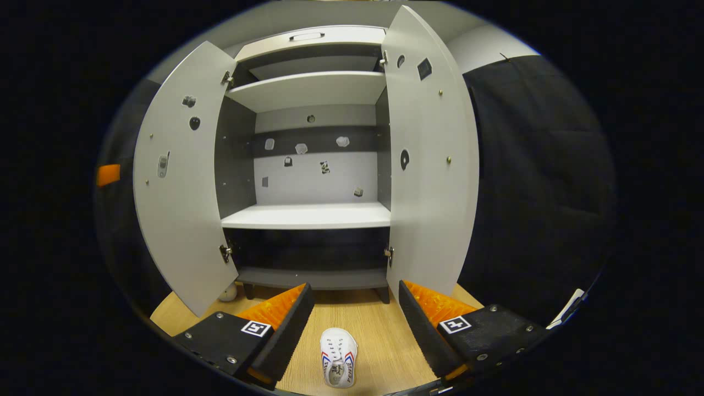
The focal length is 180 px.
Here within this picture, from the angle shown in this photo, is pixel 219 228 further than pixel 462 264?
Yes

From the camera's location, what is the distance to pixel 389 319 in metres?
0.413

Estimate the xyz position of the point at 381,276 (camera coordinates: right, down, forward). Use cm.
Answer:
(8.5, 25.2, 47.3)

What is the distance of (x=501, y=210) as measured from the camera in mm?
706

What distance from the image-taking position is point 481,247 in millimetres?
821

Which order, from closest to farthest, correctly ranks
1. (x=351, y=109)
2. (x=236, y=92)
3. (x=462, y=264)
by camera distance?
(x=462, y=264)
(x=236, y=92)
(x=351, y=109)

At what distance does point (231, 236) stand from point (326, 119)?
23.56 inches

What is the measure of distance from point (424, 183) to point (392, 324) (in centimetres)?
46.5

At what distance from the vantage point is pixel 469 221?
0.493ft

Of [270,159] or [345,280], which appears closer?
[345,280]

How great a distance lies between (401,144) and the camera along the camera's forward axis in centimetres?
31.8

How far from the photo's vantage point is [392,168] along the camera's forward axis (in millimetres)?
391

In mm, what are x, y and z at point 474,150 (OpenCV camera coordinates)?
(119, -57, 134)

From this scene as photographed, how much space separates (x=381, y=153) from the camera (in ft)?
1.900

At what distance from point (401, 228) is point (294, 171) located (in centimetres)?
50.0

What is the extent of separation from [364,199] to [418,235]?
1.479 feet

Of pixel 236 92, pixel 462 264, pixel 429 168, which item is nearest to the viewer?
pixel 462 264

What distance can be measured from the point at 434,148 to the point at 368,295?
0.573 metres

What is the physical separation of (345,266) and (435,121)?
1.703ft

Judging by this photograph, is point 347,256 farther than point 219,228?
Yes

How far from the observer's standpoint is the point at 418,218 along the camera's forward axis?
26.9 centimetres

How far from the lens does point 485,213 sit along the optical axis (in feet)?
2.702

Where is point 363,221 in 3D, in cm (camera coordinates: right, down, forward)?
(2.7, 5.4, 43.4)
